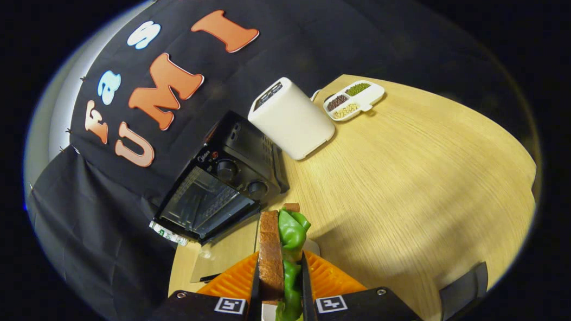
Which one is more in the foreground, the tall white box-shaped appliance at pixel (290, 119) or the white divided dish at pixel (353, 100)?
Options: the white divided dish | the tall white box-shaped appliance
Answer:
the tall white box-shaped appliance
